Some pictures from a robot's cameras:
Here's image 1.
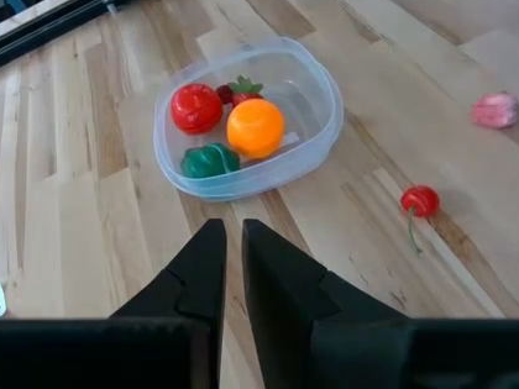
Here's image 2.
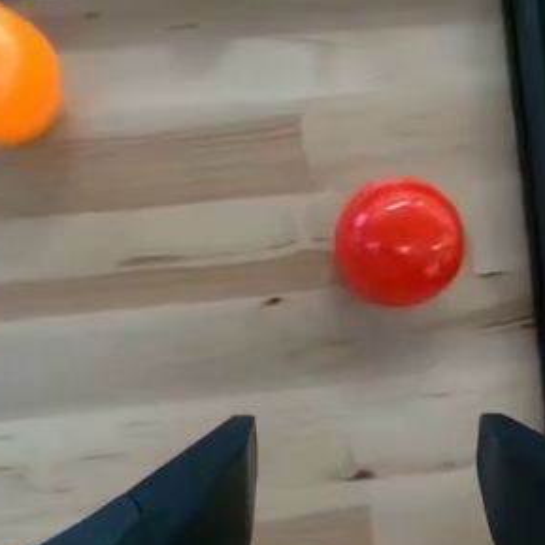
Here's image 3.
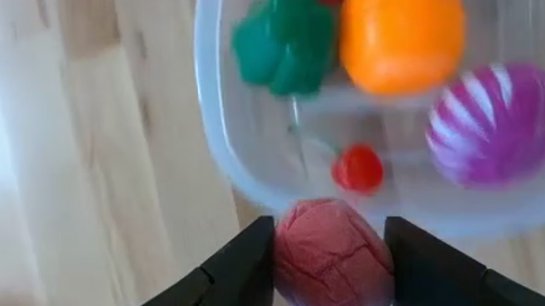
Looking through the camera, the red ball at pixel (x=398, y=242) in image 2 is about 24.7 cm away.
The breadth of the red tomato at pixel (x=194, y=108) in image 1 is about 5.4 cm.
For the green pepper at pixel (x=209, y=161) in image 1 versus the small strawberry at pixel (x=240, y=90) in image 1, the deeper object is the small strawberry.
